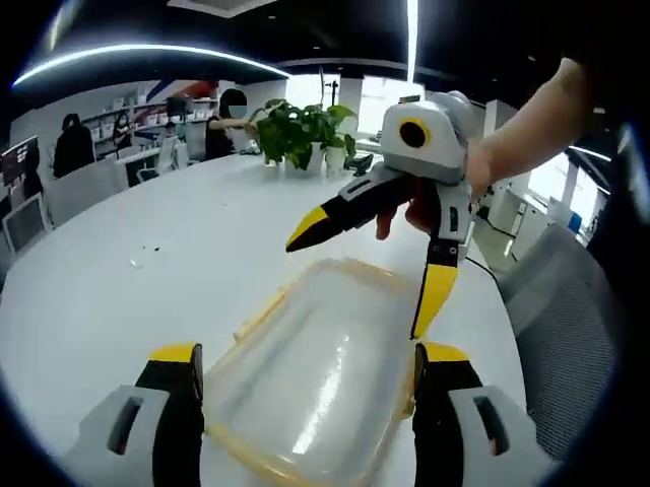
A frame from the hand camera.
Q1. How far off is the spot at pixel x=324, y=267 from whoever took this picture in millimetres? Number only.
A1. 310

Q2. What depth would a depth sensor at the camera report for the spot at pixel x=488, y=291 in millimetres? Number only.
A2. 279

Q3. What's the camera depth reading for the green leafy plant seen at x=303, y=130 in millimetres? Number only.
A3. 590

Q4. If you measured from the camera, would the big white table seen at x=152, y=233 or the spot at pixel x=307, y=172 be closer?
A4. big white table seen at x=152, y=233

